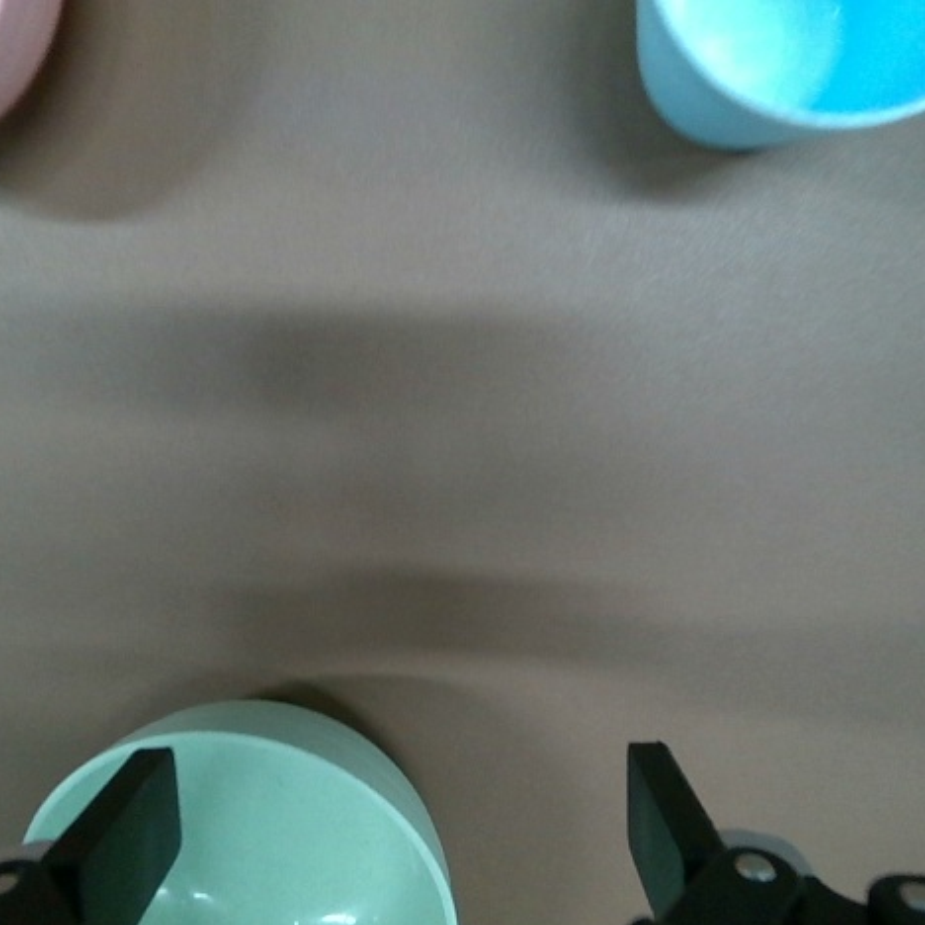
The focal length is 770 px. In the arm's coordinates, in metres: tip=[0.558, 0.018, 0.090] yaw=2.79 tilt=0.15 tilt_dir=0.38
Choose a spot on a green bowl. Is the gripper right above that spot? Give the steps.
Green bowl: at (265, 840)
Going straight down, the gripper lands at: (451, 599)
Offset right in the image ≈ -0.067 m
Offset up in the image ≈ -0.092 m
Image right, in the arm's axes = (cos(yaw), sin(yaw)) = (cos(2.79), sin(2.79)) = (-0.939, 0.344)
Image up, in the arm's axes = (-sin(yaw), cos(yaw)) = (-0.344, -0.939)
Move = offset right × image right + offset up × image up = -0.067 × (-0.939, 0.344) + (-0.092) × (-0.344, -0.939) = (0.095, 0.063) m
New position = tip + move = (0.558, 0.018) + (0.095, 0.063) = (0.653, 0.081) m
Distance to move = √(0.095² + 0.063²) = 0.114 m
Lined up (within 0.02 m)? 0.114 ≥ 0.02, so no
